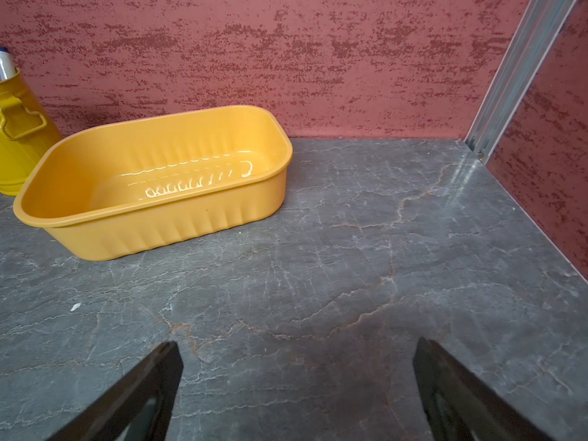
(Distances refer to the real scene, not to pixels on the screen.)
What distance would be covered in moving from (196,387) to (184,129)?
27.8 centimetres

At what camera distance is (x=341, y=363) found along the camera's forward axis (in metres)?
0.183

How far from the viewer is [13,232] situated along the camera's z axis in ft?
0.897

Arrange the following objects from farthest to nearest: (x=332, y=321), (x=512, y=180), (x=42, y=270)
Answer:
(x=512, y=180) → (x=42, y=270) → (x=332, y=321)

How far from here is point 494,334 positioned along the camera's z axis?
19.5 centimetres

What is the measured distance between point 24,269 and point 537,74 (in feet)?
2.131

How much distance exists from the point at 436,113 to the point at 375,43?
0.153 meters

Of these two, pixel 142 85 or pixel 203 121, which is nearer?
pixel 203 121

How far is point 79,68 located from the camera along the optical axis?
0.383 m

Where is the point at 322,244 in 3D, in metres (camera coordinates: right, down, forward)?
(0.030, 0.023, 0.259)

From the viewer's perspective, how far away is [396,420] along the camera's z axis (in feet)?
0.527

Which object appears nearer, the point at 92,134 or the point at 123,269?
the point at 123,269

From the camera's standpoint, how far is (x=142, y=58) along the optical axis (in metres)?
0.371

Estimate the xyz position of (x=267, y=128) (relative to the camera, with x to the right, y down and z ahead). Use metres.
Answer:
(-0.034, -0.110, 0.315)

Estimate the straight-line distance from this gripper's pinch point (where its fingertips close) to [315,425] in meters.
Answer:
0.097

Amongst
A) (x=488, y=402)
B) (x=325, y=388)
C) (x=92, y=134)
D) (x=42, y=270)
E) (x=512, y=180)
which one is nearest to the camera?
(x=488, y=402)

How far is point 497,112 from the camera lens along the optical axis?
380mm

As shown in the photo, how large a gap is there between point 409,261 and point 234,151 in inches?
10.48

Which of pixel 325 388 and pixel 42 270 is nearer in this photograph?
pixel 325 388

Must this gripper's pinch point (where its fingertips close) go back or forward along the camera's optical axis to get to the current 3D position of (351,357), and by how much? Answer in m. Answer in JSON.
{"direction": "forward", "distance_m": 0.090}

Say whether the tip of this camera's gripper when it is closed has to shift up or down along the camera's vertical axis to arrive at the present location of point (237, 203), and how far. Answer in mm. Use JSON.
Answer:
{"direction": "up", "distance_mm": 65}

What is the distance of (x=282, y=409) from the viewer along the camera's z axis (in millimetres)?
165

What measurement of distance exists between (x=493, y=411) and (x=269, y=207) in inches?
8.90

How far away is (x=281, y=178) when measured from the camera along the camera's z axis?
252 mm

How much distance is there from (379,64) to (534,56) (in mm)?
201

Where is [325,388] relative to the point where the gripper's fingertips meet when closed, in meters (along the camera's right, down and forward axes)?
(0.021, 0.059, 0.076)

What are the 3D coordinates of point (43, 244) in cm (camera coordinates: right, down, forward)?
(-26.4, 2.4, 26.1)
